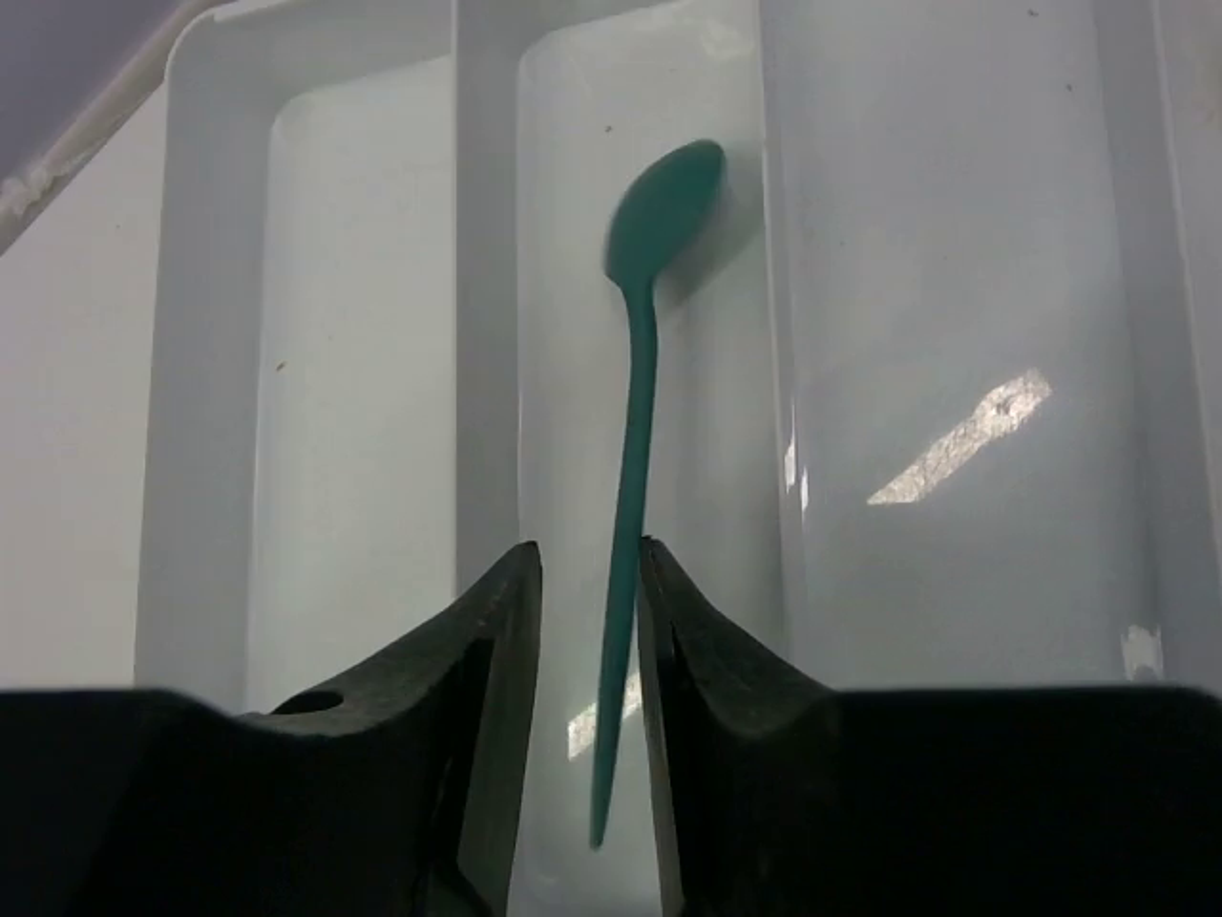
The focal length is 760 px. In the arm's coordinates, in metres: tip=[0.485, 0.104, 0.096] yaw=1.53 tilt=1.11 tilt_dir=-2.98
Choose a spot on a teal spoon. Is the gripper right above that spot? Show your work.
Teal spoon: at (634, 383)
Going straight down, the gripper lands at: (676, 574)
Gap right in the image ≈ -0.006 m
Gap up in the image ≈ 0.050 m
Image right, in the arm's axes = (cos(yaw), sin(yaw)) = (cos(1.53), sin(1.53)) = (0.041, 0.999)
Image up, in the arm's axes = (-sin(yaw), cos(yaw)) = (-0.999, 0.041)
Move = gap right × image right + gap up × image up = -0.006 × (0.041, 0.999) + 0.050 × (-0.999, 0.041) = (-0.050, -0.004) m
Target = tip + move = (0.485, 0.104) + (-0.050, -0.004) = (0.435, 0.100) m
Distance to move = √((-0.050)² + (-0.004)²) = 0.050 m
Lined up (within 0.02 m)? 0.050 ≥ 0.02, so no
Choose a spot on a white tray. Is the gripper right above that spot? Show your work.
White tray: at (487, 287)
Going straight down, the gripper lands at: (676, 574)
Gap right in the image ≈ -0.046 m
Gap up in the image ≈ 0.080 m
Image right, in the arm's axes = (cos(yaw), sin(yaw)) = (cos(1.53), sin(1.53)) = (0.041, 0.999)
Image up, in the arm's axes = (-sin(yaw), cos(yaw)) = (-0.999, 0.041)
Move = gap right × image right + gap up × image up = -0.046 × (0.041, 0.999) + 0.080 × (-0.999, 0.041) = (-0.082, -0.043) m
Target = tip + move = (0.485, 0.104) + (-0.082, -0.043) = (0.403, 0.061) m
Distance to move = √((-0.082)² + (-0.043)²) = 0.093 m
Lined up (within 0.02 m)? 0.093 ≥ 0.02, so no
